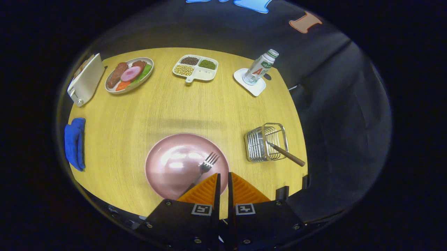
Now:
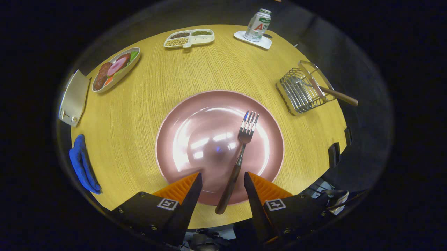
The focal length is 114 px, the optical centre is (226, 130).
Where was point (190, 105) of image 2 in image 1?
[174, 138]
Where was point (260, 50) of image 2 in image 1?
[249, 97]
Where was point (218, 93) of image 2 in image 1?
[196, 135]
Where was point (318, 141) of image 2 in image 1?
[267, 182]
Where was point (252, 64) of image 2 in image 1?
[234, 111]
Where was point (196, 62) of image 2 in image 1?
[191, 100]
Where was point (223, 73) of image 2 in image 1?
[207, 116]
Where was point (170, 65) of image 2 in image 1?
[172, 95]
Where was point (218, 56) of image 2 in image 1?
[210, 99]
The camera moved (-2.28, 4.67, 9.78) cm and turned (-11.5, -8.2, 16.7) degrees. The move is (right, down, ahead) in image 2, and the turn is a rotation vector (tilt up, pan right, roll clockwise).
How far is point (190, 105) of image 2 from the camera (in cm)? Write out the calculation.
Same point in image 1: (174, 138)
Lens distortion: too large to triangulate
Estimated depth ≈ 18.1 cm
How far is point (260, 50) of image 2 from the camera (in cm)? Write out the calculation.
Same point in image 1: (249, 97)
Lens distortion: too large to triangulate
Estimated depth ≈ 28.1 cm
